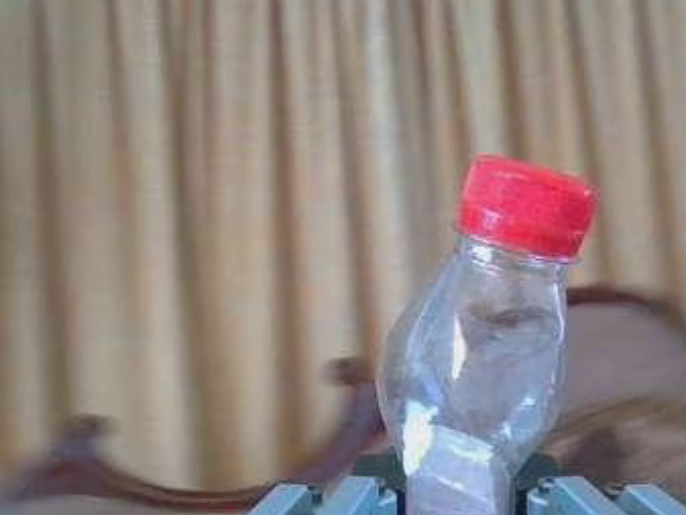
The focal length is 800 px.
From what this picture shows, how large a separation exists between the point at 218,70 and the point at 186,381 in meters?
0.778

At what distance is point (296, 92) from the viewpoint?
2.017 m

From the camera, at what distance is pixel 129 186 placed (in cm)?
202.7

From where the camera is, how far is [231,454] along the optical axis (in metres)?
1.972

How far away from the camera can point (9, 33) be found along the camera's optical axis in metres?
2.087

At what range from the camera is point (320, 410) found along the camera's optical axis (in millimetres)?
1933

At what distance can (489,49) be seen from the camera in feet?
6.450

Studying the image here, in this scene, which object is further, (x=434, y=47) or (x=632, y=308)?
(x=434, y=47)

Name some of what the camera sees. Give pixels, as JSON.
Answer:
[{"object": "bottle", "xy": [477, 367]}]

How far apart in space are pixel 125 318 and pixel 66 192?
0.349 meters

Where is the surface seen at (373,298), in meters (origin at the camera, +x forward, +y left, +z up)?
(1.957, -0.077, -0.100)

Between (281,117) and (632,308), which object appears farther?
(281,117)

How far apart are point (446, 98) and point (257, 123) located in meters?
0.474

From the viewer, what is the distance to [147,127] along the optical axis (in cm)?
202.4

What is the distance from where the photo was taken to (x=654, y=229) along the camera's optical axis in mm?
1913

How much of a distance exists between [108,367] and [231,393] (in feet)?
1.014

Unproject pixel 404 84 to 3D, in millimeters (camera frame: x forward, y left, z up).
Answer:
(1968, -152, 425)
